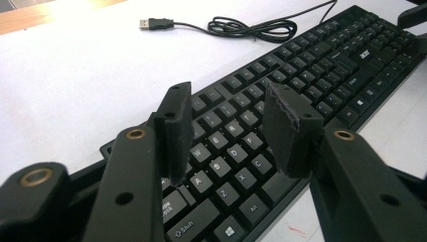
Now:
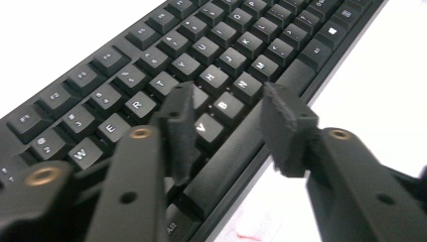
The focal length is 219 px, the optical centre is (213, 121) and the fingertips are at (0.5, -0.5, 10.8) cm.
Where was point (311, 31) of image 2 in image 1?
[345, 100]
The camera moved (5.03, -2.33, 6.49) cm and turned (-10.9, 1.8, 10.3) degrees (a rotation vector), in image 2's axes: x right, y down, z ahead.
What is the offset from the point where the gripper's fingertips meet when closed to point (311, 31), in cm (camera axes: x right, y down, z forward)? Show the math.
In image 1: (345, 100)
Lens distortion: small
Without the rotation = (345, 100) rotated by (10.9, -1.8, -10.3) degrees = (332, 34)
Disparity in x = 332 - 311 = 21 px
Pixels from centre = 332 - 213 = 119 px
Depth = (focal length × move right - pixels from centre × move ahead) / disparity = (219 × 5.03 - 119 × 6.49) / 21 = (1101.57 - 772.31) / 21 = 329.26 / 21 = 15.7 cm
Right of the camera = (x - centre x) × depth / focal length = (311 - 213) × 15.7 / 219 = 7.0 cm
Down from the camera = (y - centre y) × depth / focal length = (31 - 121) × 15.7 / 219 = -6.5 cm
From the fingertips = (right, down, depth) - fingertips = (7.0, -6.5, 15.7) - (0.5, -0.5, 10.8) = (6.5, -6.0, 4.9) cm
Between the fingers? no
